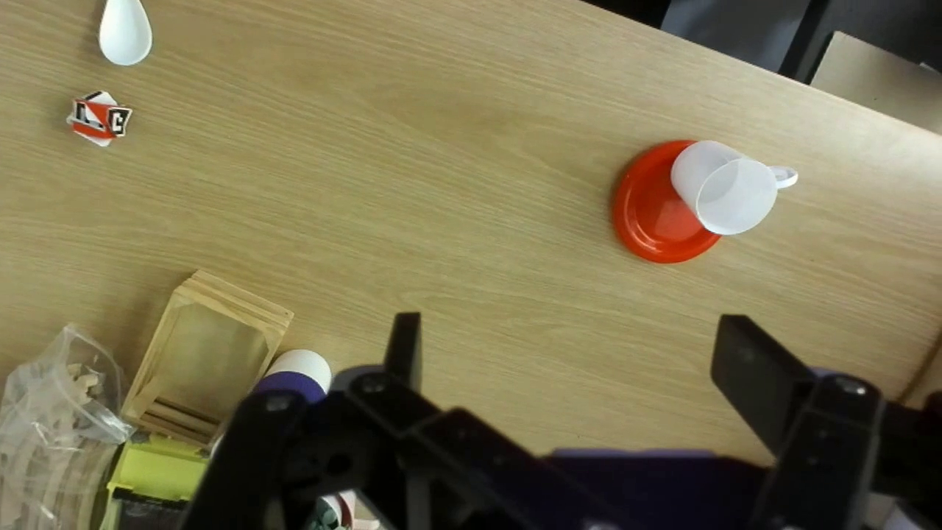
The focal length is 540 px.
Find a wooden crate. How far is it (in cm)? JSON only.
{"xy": [233, 296], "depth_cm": 57.1}
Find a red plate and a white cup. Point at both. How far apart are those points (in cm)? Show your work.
Red plate: pixel (654, 221), depth ≈ 59.6 cm
White cup: pixel (724, 187), depth ≈ 51.2 cm
Gap in the image plane ≈ 4.6 cm
Depth gap = 59.6 − 51.2 = 8.4 cm
Straight-line distance = √(gap in the image plane² + depth gap²) = √(4.6² + 8.4²) = 9.6 cm
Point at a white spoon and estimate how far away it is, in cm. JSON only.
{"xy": [124, 35], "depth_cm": 49.7}
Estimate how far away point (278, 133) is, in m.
0.542
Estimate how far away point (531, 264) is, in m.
0.608
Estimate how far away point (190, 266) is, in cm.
57.8
